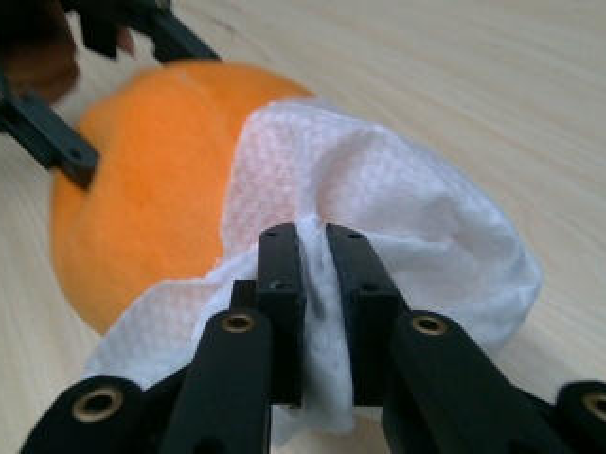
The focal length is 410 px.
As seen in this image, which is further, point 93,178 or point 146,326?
point 93,178

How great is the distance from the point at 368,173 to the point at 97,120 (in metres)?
0.099

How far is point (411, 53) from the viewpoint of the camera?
0.286m

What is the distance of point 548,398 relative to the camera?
0.152 meters

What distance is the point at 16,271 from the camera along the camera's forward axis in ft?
0.716

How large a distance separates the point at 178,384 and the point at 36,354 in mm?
166

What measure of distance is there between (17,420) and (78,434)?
16.6 cm

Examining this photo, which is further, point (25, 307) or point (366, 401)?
point (25, 307)

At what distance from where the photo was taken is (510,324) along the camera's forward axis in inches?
4.41

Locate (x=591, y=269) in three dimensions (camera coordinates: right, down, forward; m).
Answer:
(0.118, 0.018, 0.179)

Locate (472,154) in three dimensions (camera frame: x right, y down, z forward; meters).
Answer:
(0.089, -0.038, 0.225)

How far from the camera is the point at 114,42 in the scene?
0.182m

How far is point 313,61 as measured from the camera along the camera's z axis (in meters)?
0.298

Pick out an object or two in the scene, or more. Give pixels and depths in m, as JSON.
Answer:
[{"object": "orange plush ball", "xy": [152, 199], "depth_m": 0.126}, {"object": "white wipe", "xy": [370, 218], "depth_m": 0.119}]

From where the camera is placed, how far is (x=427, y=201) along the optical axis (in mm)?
114

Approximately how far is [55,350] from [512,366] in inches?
7.79

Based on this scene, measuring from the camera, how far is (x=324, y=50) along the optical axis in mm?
304

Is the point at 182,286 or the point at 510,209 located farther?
the point at 510,209
